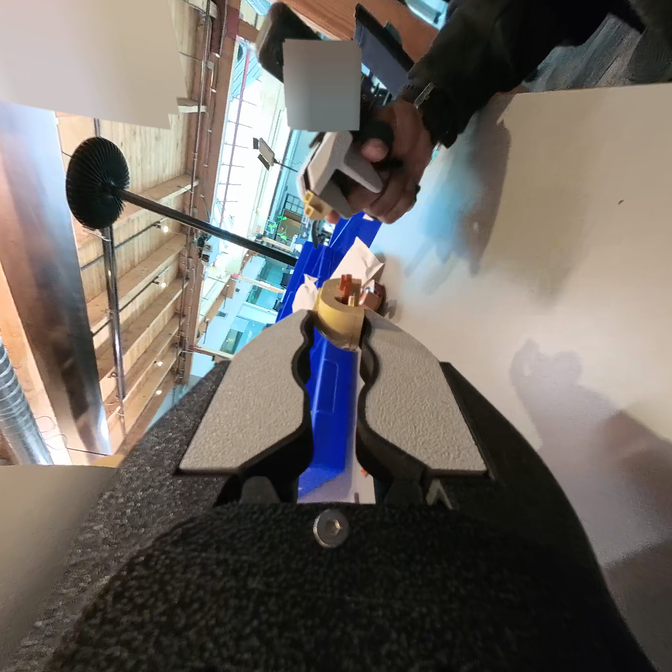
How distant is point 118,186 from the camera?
1.400 meters

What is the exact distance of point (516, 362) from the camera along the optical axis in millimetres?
158

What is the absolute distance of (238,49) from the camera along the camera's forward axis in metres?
4.725

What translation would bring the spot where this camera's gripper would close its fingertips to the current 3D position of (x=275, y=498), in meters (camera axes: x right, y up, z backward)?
(-0.011, -0.043, 0.086)

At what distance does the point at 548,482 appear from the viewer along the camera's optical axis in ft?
0.197

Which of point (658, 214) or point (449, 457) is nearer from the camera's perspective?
point (449, 457)

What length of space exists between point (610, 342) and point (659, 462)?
0.154 ft

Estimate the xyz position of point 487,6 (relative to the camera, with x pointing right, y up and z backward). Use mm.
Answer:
(123, 268, -229)

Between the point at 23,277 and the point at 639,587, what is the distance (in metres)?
3.210

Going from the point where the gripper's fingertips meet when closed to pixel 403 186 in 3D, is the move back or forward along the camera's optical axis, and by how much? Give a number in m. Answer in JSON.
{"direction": "forward", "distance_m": 0.132}

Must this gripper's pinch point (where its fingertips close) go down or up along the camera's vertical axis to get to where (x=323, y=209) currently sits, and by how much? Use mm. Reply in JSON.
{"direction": "up", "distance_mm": 90}

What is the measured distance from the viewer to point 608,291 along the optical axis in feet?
0.414

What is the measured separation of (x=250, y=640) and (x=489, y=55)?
0.379 m

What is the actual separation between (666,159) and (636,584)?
0.165 m

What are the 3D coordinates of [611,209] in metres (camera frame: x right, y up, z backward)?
(0.133, 0.061, -0.136)

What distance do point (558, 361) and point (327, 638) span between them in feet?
0.491

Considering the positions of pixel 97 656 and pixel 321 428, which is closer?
pixel 97 656

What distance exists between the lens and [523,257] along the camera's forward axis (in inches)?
6.99

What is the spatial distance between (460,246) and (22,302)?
3319 millimetres

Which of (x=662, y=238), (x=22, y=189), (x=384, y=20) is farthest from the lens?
(x=22, y=189)

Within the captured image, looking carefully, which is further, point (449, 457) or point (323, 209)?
point (323, 209)

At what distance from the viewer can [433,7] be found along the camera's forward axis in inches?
96.19

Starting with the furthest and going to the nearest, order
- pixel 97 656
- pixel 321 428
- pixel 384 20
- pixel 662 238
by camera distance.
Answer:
pixel 384 20, pixel 321 428, pixel 662 238, pixel 97 656

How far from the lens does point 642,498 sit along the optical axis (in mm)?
95

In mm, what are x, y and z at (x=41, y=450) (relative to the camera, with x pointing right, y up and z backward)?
(-2956, -1155, -2833)

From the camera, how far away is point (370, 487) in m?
0.262

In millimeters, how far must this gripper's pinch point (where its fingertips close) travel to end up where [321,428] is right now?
218
